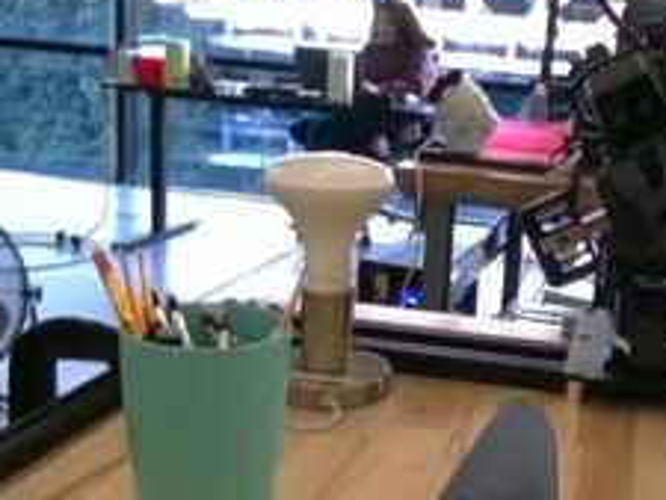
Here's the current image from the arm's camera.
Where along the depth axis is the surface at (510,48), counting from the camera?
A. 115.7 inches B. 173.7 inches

B

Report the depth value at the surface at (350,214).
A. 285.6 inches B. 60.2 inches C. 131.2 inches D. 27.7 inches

D

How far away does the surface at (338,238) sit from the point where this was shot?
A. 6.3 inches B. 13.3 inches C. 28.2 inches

C

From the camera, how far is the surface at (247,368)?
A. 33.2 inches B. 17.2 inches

B

